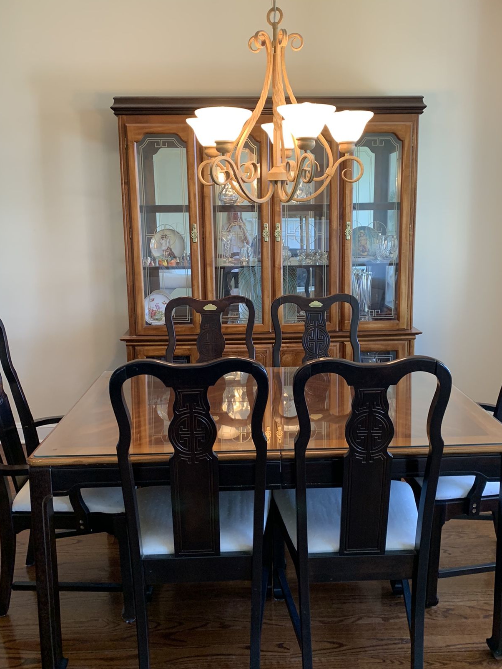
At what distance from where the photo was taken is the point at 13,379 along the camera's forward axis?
2114mm

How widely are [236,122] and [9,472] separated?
1.38 metres

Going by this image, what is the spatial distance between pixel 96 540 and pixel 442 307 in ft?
8.07

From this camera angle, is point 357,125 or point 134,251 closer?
point 357,125

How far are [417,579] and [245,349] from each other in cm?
167

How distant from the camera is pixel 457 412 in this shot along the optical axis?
1.86 meters

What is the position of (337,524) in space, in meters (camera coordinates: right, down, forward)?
(0.26, 0.58, 1.62)

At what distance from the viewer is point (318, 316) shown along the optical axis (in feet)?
8.63

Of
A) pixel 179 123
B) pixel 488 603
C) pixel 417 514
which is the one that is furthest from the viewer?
pixel 179 123

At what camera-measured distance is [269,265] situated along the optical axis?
3056 mm

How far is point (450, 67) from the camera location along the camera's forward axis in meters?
3.17

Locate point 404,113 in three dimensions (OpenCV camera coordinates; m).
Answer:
(0.86, -1.24, 2.90)

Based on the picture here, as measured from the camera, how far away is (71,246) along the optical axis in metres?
3.30

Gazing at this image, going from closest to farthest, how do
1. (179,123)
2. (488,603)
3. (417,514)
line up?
(417,514) → (488,603) → (179,123)

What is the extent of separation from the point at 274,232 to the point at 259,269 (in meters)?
0.23

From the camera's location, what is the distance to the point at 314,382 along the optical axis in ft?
7.72

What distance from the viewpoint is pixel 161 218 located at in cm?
305

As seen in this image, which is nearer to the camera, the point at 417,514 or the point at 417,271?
the point at 417,514

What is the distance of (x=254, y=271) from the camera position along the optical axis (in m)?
3.12

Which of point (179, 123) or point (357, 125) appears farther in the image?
point (179, 123)

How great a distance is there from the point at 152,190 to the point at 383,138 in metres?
1.35

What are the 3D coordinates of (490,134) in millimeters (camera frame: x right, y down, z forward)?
(1497, -1249, 3234)

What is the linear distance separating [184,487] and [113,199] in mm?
2299
